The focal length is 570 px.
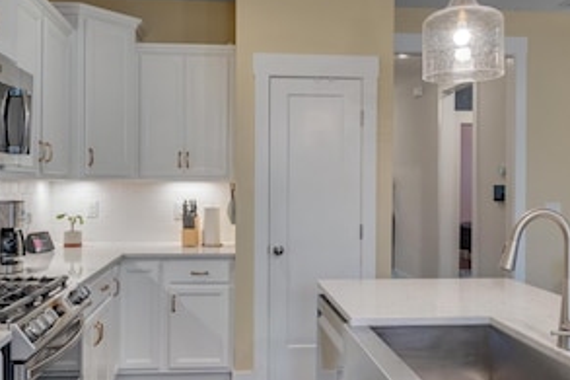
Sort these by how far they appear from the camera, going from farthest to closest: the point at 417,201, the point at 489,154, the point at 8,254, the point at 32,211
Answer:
the point at 417,201 → the point at 489,154 → the point at 32,211 → the point at 8,254

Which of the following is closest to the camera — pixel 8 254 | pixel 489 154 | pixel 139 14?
pixel 8 254

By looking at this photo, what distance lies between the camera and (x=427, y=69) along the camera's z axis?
2427 mm

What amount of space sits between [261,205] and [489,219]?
2499mm

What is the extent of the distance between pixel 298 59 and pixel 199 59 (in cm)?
78

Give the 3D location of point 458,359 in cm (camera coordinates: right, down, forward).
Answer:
(61, 60, 203)

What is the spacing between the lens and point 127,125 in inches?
154

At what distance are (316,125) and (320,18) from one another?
0.69 m

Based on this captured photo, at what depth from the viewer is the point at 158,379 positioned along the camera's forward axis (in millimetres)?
3747

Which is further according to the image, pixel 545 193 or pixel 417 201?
pixel 417 201

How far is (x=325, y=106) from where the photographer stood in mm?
3742

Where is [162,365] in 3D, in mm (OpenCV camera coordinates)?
(-809, 1153, 3682)

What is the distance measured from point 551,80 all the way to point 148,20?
126 inches

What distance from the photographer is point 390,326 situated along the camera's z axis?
1.96 meters

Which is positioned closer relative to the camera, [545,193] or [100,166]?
[100,166]

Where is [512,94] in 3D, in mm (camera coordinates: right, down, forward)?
(1808, -757, 4607)

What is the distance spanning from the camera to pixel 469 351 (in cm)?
203

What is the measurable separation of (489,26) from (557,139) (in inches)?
110

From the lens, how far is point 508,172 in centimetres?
465

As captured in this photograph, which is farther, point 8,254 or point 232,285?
point 232,285

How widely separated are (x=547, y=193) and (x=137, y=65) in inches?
132

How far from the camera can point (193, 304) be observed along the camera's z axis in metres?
3.69

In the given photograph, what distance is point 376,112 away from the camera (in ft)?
12.4
